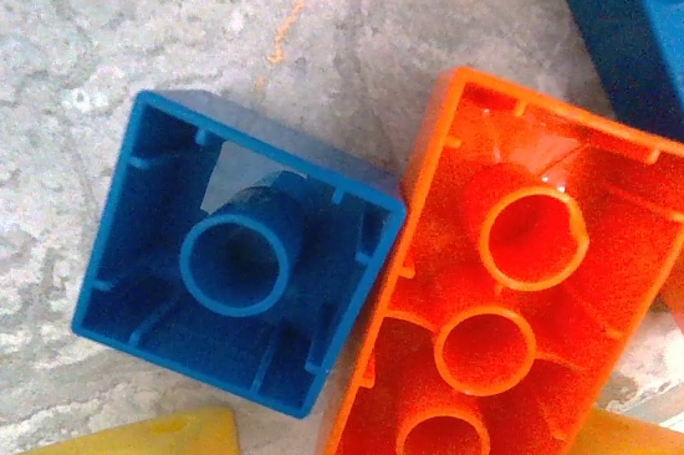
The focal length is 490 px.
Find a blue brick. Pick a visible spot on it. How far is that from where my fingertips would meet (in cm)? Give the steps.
Where the fingertips would meet: at (383, 426), depth ≈ 9.3 cm
Blue brick: at (234, 270), depth ≈ 7.0 cm
Forward = object depth − fingertip depth = 7.0 − 9.3 = -2.3 cm
Right of the fingertips ≈ -2.2 cm
Down from the fingertips ≈ -3.1 cm
Distance = √(forward² + right² + down²) = √((-2.3)² + (-2.2)² + (-3.1)²) = 4.4 cm
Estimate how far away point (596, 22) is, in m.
0.065
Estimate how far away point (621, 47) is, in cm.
6.2
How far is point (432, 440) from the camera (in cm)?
7.5
